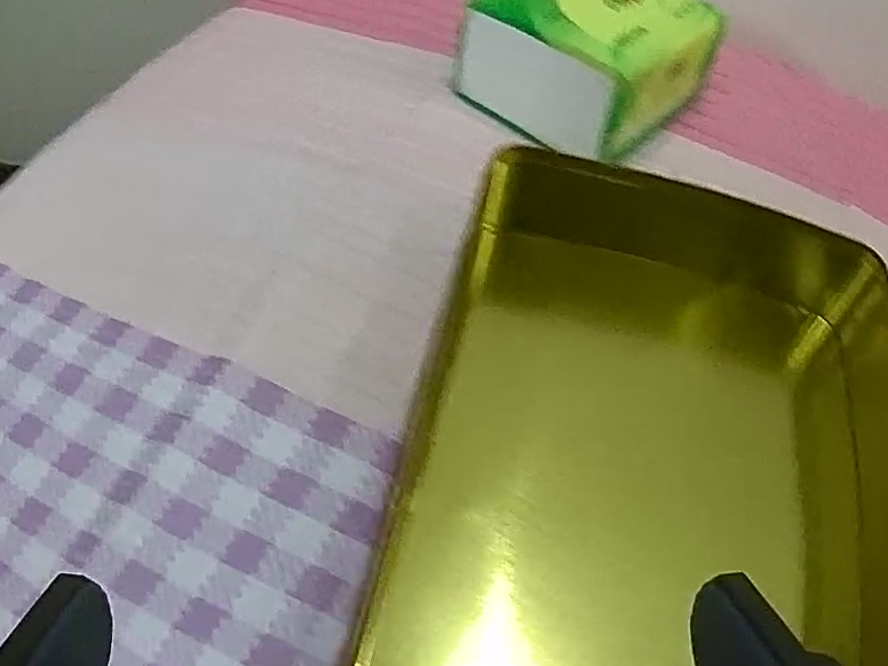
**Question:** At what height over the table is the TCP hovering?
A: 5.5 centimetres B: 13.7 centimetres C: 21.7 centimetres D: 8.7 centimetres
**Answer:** D

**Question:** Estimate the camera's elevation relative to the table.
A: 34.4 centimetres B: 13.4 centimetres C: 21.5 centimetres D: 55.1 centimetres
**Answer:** C

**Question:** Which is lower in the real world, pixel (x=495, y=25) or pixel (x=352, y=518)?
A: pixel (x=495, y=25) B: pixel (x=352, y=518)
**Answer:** B

